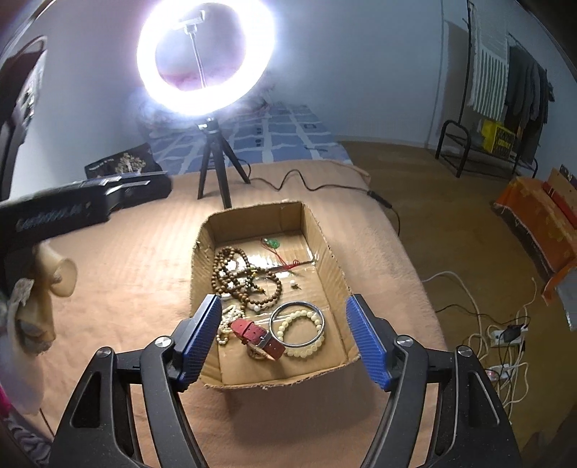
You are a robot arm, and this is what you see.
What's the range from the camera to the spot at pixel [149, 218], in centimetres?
45.4
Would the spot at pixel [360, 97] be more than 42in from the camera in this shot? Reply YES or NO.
YES
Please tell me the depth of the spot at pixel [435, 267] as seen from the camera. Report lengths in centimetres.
71.4
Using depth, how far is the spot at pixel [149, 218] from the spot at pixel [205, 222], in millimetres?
231
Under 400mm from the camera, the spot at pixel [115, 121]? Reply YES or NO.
NO
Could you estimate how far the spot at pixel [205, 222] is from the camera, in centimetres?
33.2
